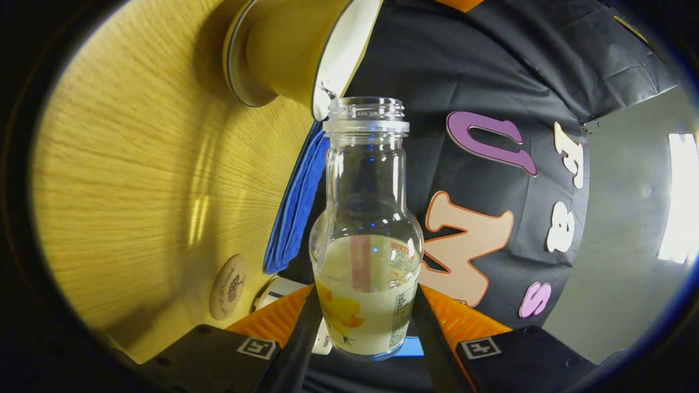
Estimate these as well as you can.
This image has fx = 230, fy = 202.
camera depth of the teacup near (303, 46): 6.7 centimeters
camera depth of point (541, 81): 59.5 centimeters
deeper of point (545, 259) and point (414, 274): point (545, 259)
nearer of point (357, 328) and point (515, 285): point (357, 328)
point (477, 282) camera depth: 56.1 centimeters
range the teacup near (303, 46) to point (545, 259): 98.0 centimeters
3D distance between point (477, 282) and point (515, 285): 19.2 centimeters
